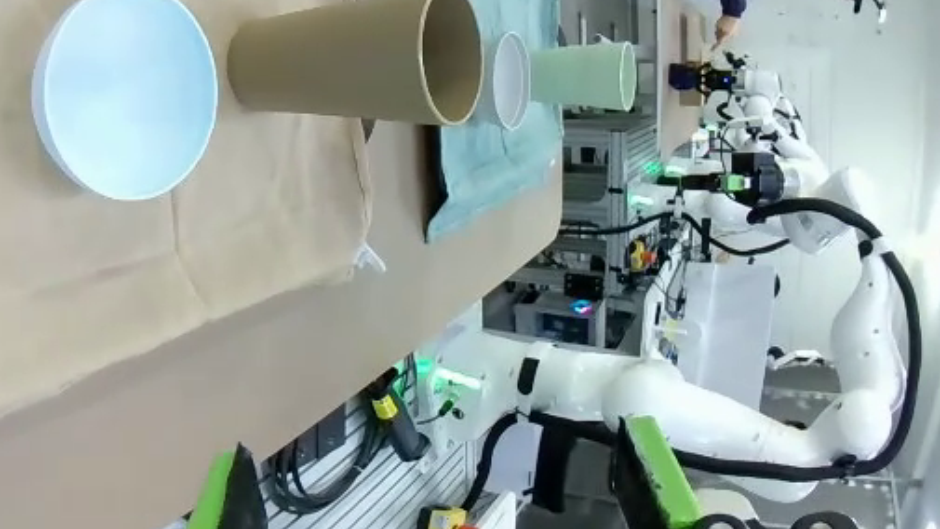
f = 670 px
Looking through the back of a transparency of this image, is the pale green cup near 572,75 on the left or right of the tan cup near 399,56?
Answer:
Left.
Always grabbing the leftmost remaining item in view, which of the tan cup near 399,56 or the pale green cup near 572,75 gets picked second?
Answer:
The pale green cup.
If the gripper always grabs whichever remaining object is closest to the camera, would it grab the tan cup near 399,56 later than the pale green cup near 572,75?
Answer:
No.
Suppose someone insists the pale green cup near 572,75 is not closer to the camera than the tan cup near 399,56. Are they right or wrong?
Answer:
Right.
